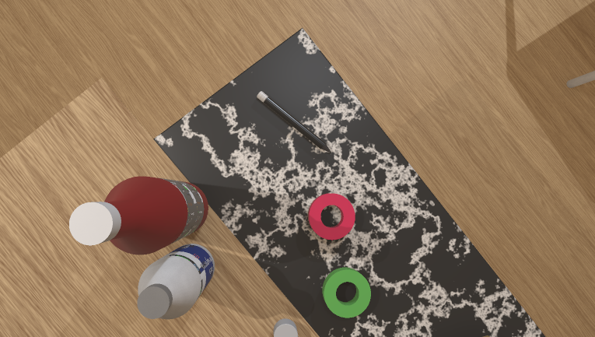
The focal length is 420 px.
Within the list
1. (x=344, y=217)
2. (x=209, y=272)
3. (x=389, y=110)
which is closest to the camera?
(x=209, y=272)

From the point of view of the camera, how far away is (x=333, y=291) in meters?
0.58

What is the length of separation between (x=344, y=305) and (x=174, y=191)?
11.72 inches

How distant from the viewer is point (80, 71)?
1.39 m

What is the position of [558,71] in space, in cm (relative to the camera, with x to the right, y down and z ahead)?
(90.8, -33.9, 149.7)

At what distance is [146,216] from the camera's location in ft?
1.19

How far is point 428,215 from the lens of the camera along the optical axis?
2.017ft

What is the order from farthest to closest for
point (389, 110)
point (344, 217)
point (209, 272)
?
point (389, 110) → point (344, 217) → point (209, 272)

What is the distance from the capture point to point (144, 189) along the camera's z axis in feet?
1.25

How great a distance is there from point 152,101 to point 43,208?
2.877ft

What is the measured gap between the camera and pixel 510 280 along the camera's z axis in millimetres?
1441

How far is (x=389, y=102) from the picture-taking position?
1.45m

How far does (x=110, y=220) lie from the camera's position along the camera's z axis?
292mm

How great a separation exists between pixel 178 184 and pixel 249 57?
1038mm

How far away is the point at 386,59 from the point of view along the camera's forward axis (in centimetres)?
145.9

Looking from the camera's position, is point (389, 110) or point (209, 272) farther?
point (389, 110)

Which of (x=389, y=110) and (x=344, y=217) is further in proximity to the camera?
(x=389, y=110)

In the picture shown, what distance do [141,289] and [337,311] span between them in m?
0.27

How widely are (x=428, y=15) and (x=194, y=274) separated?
133.7 centimetres

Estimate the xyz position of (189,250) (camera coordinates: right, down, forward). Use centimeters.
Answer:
(-13.5, 10.3, 52.3)

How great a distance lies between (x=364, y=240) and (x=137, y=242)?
1.105 feet

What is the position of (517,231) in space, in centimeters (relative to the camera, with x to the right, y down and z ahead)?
(74.5, 21.3, 145.3)
